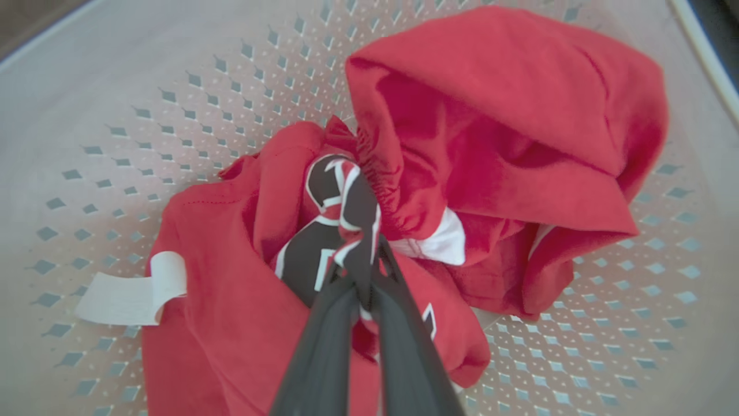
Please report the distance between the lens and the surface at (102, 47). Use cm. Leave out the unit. 9.8
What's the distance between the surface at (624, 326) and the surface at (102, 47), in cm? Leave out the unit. 25.9
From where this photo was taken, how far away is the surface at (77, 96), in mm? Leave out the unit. 106
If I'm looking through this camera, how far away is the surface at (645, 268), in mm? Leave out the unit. 136
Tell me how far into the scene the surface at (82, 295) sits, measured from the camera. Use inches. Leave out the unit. 5.6
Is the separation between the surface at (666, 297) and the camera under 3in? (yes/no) No
